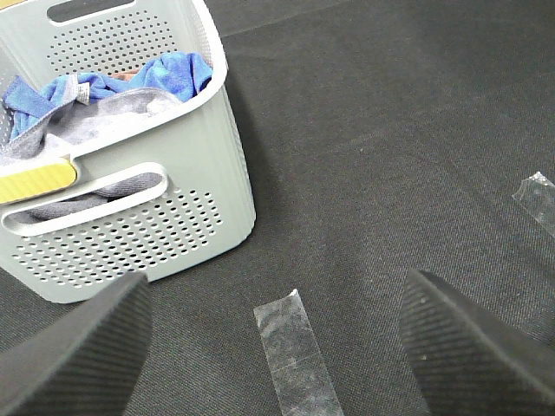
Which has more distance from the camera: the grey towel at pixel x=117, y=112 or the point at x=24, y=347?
The grey towel at pixel x=117, y=112
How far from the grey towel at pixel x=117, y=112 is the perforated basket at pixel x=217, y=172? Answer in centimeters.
Around 21.3 centimeters
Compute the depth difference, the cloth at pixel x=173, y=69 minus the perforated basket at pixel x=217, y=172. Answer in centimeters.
Around 15.8 centimeters
